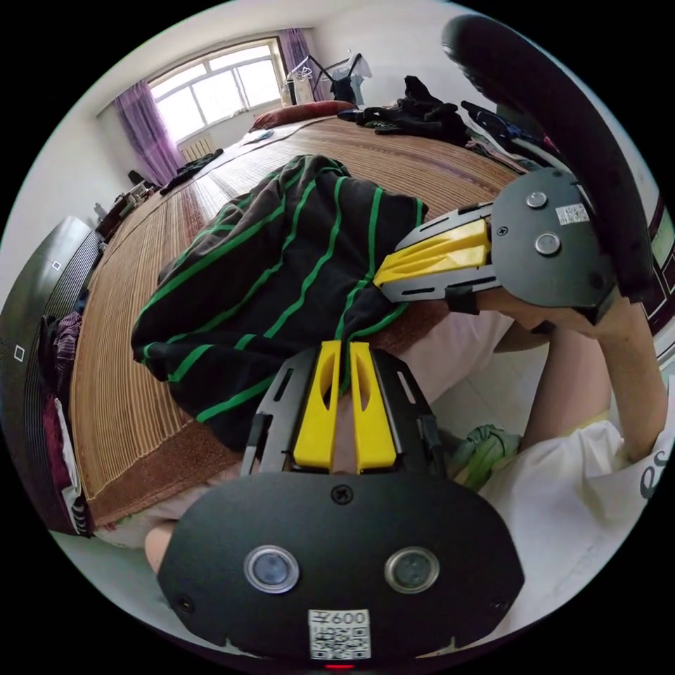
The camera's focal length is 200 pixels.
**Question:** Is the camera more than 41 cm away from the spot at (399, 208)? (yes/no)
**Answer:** No

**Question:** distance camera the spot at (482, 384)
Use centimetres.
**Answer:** 84 cm

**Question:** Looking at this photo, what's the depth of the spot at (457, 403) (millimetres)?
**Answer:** 831 mm

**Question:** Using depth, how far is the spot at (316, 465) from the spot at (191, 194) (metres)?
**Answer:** 1.15 m

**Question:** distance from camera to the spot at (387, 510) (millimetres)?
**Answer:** 42 mm

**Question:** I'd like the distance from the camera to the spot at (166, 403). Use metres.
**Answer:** 0.22 m

